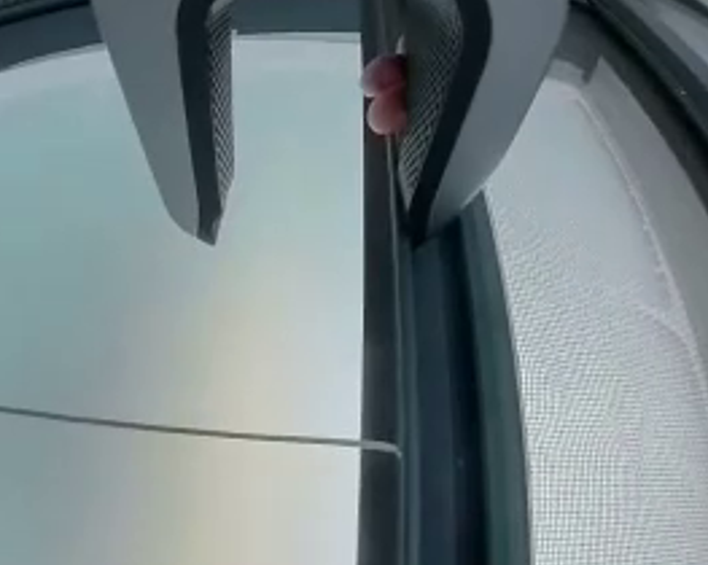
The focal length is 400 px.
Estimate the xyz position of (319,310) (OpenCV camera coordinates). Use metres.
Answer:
(-0.018, 0.014, 0.207)

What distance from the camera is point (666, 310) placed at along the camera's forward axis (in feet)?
0.81

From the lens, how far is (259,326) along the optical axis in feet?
0.65

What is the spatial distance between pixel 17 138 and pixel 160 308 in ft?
0.80

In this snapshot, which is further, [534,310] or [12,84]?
[12,84]

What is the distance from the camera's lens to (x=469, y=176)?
0.13 m

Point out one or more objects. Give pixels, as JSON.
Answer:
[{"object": "bar", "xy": [378, 375]}]

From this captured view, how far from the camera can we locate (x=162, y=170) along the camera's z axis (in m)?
0.12

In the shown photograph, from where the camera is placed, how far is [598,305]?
9.36 inches

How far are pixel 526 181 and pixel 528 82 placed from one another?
20.3 cm

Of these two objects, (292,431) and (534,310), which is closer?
(292,431)

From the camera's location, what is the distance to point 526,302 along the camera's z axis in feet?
0.75

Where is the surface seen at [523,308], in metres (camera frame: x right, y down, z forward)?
(0.096, 0.012, 0.227)

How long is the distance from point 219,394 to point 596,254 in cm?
25.3

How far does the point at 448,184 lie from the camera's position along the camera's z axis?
0.13 m

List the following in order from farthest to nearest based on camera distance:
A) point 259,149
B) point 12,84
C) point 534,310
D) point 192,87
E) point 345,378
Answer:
point 12,84, point 259,149, point 534,310, point 345,378, point 192,87

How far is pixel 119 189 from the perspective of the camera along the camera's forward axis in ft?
0.81

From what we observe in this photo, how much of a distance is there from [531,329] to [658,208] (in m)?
0.17
